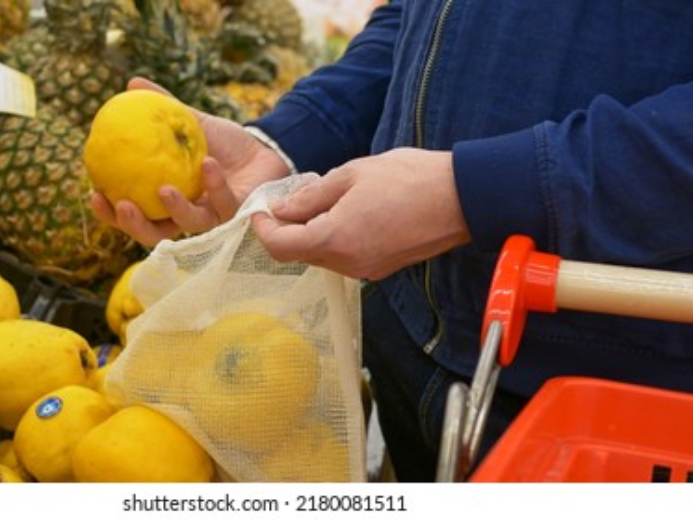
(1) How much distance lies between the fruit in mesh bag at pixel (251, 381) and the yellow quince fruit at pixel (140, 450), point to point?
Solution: 8.5 cm
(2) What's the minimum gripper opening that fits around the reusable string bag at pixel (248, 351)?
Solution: 18.6 cm
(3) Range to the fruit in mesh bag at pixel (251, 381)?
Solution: 117.4 cm
